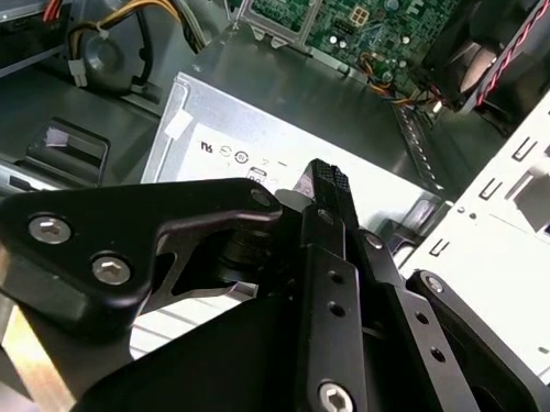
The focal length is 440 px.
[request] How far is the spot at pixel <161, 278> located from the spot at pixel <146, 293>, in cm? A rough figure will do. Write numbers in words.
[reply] two centimetres
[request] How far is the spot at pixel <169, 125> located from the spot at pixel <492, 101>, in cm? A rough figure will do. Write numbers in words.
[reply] fifteen centimetres
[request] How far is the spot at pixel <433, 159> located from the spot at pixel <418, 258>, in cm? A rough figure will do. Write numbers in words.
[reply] seven centimetres
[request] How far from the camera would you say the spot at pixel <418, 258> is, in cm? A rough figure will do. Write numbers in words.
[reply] twenty-two centimetres
